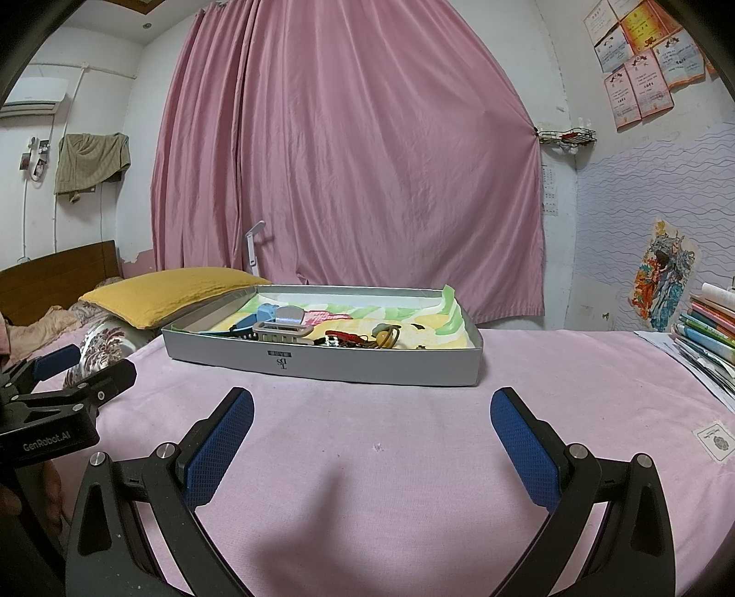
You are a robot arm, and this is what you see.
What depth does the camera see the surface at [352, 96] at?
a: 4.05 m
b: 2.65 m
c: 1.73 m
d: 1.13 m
d
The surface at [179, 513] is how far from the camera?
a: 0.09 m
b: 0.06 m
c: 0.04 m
c
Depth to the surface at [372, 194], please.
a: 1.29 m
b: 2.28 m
a
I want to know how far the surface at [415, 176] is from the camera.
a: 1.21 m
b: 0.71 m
a
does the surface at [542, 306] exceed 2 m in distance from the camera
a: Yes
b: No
b
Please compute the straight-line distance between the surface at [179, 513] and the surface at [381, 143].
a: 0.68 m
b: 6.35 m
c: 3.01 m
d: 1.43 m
d
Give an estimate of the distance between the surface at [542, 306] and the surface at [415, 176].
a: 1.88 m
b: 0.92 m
b
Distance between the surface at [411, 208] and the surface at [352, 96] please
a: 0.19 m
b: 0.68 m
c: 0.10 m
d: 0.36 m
b
